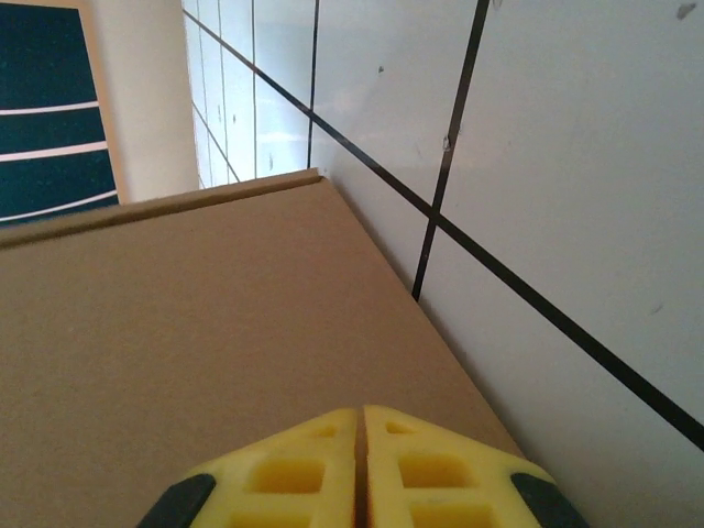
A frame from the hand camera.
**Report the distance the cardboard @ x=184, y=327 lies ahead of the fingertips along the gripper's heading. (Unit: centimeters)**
4.2 centimeters

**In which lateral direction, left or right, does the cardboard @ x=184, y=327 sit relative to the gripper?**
left

